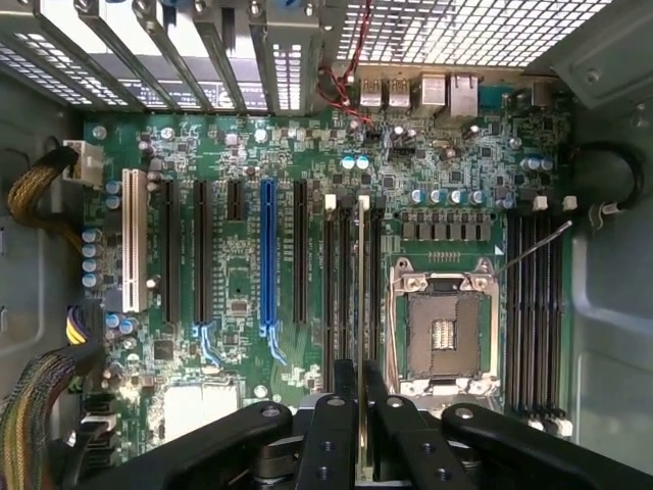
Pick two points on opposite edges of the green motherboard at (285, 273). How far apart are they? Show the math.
True size ~ 27.2 cm
Opposite edges: (87, 288), (504, 258)
Apparent size = sqrt((504 - 87)**2 + (288 - 258)**2) = 418 px
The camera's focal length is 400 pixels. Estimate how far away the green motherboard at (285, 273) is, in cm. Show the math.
Distance = focal length * true size / apparent size = 400 * 27.2 / 418 = 26.0 cm
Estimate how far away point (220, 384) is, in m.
0.255
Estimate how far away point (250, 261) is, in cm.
25.9
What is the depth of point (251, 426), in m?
0.093
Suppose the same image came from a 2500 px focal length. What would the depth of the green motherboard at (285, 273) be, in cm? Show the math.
Distance = focal length * true size / apparent size = 2500 * 27.2 / 418 = 162.7 cm
